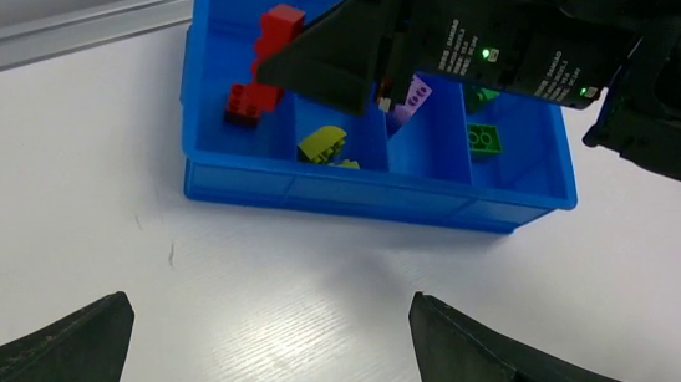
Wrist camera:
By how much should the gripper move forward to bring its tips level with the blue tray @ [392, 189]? Along where the gripper points, the separation between its tips and the blue tray @ [392, 189] is 21 cm.
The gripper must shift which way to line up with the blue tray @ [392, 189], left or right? The lateral correction needed for the blue tray @ [392, 189] is to the right.
